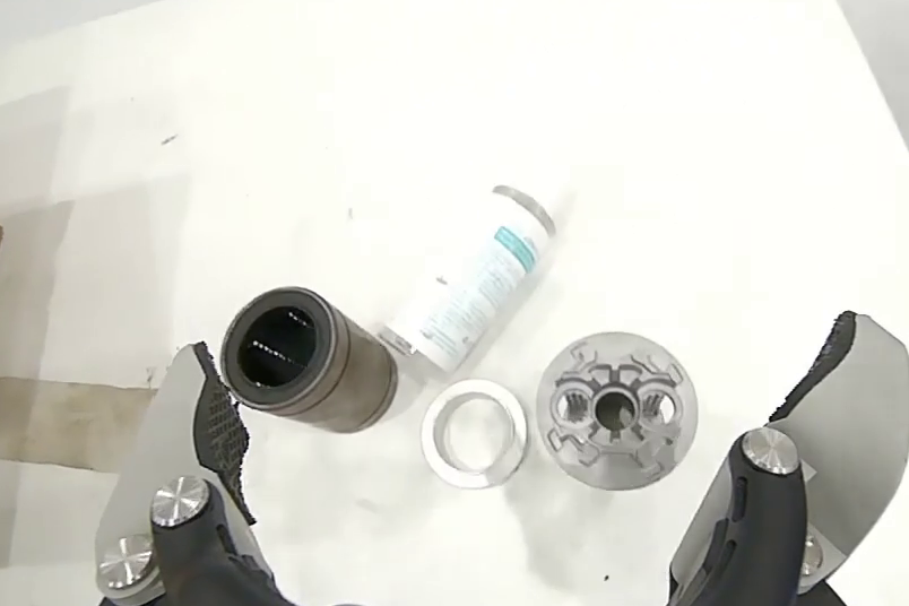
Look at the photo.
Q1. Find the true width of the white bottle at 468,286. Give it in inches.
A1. 1.3 in.

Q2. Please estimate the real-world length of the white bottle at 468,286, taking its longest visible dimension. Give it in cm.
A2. 9.1 cm.

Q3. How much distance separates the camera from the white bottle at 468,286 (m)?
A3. 0.247 m.

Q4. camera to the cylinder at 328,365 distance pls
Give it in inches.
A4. 8.4 in.

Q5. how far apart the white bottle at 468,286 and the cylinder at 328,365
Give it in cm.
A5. 6.9 cm.

